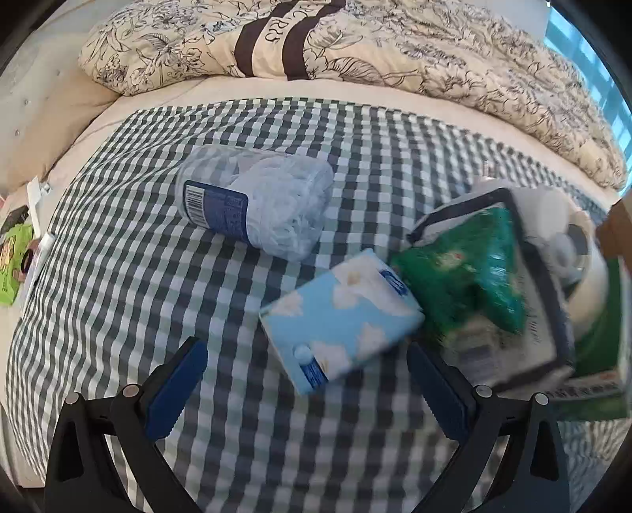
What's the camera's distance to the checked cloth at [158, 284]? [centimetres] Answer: 14.7 cm.
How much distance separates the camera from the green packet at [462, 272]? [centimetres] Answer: 9.1 cm.
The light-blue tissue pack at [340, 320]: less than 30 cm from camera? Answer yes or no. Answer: Yes.
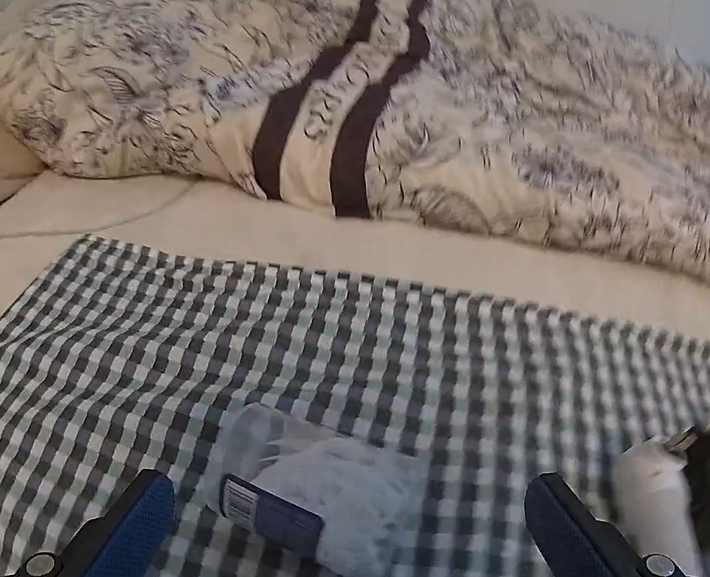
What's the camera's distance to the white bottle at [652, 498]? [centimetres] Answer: 16.6 cm.
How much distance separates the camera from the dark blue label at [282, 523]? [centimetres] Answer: 15.2 cm.
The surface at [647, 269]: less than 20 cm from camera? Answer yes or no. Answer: No.
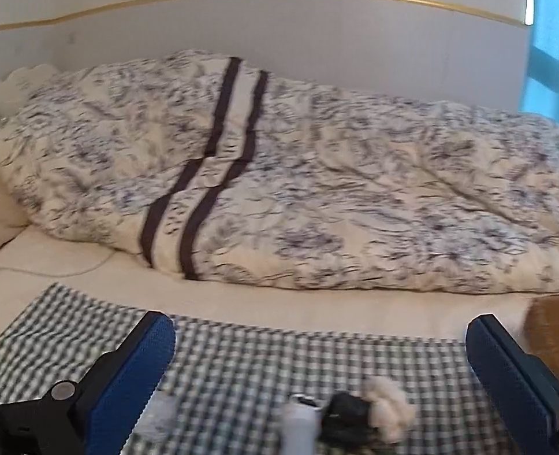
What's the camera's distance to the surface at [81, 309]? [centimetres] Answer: 52.5 cm.
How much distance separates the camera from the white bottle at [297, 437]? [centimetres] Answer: 32.7 cm.
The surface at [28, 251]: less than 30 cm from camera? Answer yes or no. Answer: No.
